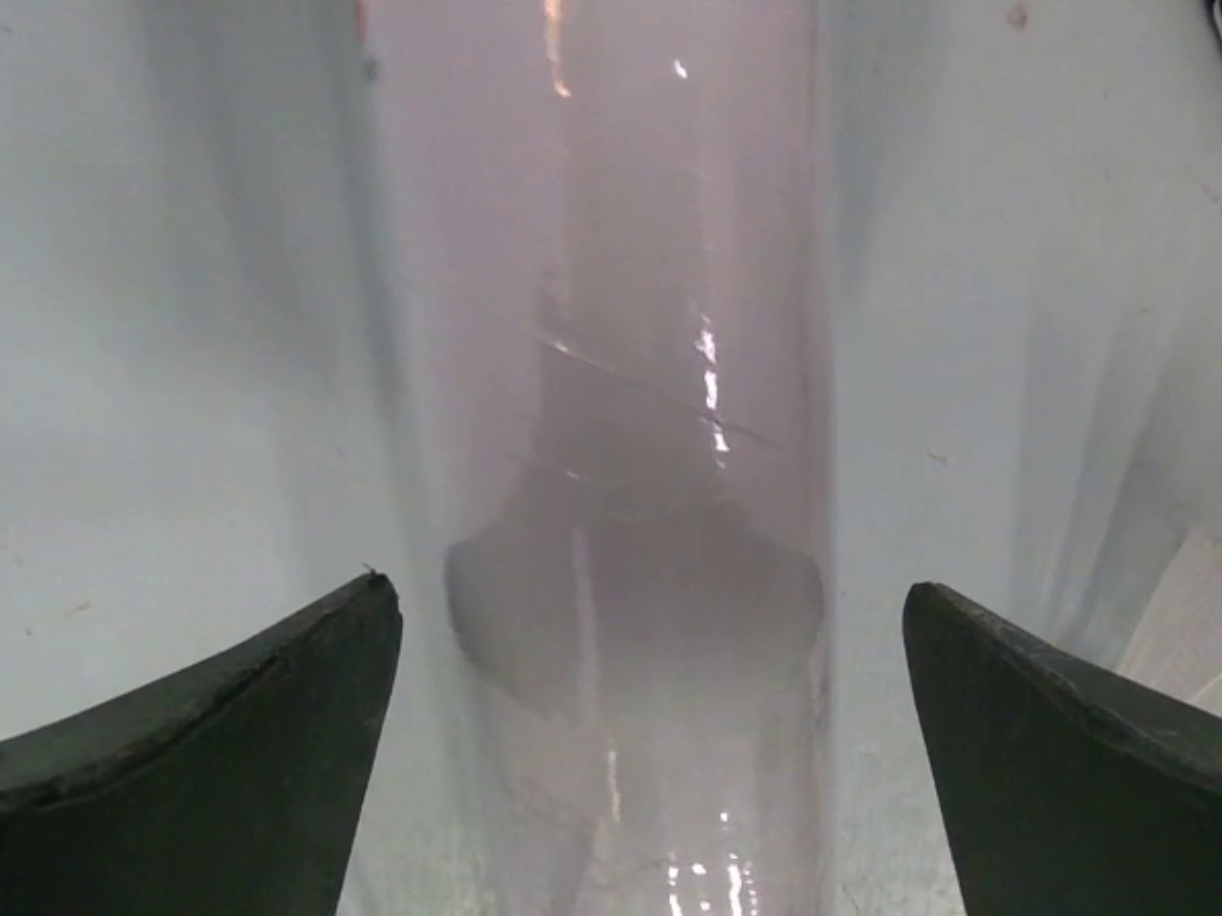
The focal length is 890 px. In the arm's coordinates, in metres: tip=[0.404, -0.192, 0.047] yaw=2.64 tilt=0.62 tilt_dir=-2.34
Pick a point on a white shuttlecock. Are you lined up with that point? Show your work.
White shuttlecock: at (1218, 656)
Going straight down, the gripper lands at: (613, 529)
Gap right in the picture ≈ 0.158 m
Gap up in the picture ≈ -0.045 m
Picture right, in the arm's axes = (cos(yaw), sin(yaw)) = (cos(2.64), sin(2.64)) = (-0.877, 0.481)
Picture up, in the arm's axes = (-sin(yaw), cos(yaw)) = (-0.481, -0.877)
Move = gap right × picture right + gap up × picture up = 0.158 × (-0.877, 0.481) + (-0.045) × (-0.481, -0.877) = (-0.117, 0.115) m
Target = tip + move = (0.404, -0.192) + (-0.117, 0.115) = (0.287, -0.077) m
Length of the move = √((-0.117)² + 0.115²) = 0.164 m
Lined up (within 0.02 m)? 0.164 ≥ 0.02, so no
